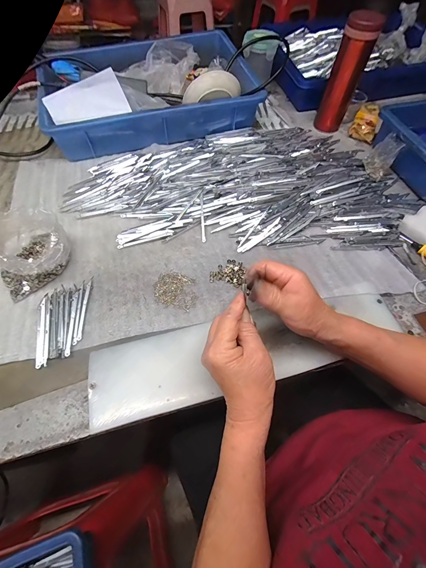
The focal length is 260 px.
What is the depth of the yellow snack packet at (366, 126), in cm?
59.9
